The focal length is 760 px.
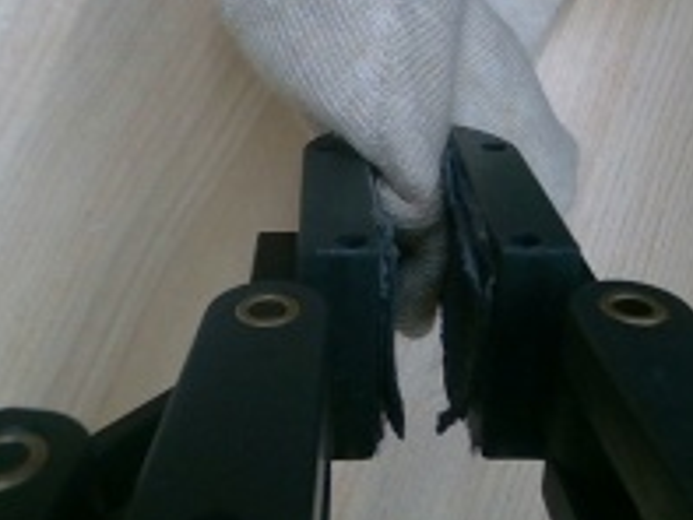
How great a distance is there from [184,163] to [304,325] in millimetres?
91

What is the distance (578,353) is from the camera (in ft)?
0.24

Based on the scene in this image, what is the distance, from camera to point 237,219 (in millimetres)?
158

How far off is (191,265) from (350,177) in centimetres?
6.7

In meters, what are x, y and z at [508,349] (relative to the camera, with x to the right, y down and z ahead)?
(0.018, 0.010, 0.085)

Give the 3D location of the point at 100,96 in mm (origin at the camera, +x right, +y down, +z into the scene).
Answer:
(-51, -34, 154)

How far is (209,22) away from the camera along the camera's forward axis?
161 millimetres

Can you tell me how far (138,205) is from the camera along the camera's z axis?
0.15 metres

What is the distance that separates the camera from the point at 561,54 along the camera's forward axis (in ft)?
0.59

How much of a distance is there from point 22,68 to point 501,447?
4.74 inches

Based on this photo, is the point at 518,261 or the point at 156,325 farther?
the point at 156,325

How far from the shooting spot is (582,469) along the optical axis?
0.258 feet

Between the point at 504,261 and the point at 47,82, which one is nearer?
the point at 504,261

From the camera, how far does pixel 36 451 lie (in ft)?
0.20

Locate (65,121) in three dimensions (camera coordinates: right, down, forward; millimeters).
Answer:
(-57, -28, 152)

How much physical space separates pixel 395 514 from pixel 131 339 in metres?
0.06

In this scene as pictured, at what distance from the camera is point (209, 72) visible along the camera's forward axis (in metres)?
0.16

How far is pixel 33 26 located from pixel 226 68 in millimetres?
40

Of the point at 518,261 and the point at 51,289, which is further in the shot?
the point at 51,289

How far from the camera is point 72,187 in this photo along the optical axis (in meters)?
0.15
